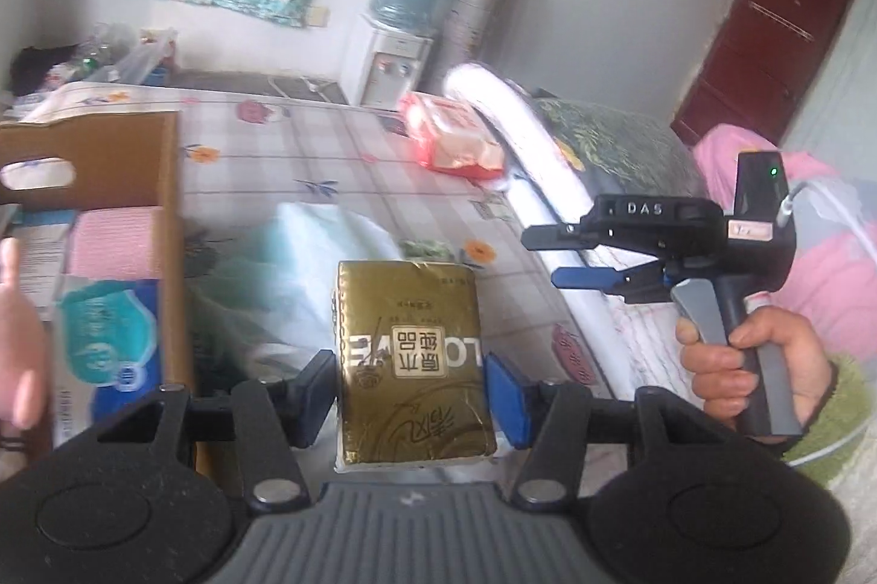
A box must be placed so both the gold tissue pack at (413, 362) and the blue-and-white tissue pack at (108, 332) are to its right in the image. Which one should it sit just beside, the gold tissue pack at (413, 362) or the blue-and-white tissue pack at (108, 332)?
the blue-and-white tissue pack
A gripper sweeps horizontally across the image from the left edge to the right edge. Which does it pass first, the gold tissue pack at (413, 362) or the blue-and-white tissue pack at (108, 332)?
the blue-and-white tissue pack
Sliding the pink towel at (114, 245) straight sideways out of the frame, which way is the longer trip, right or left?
right
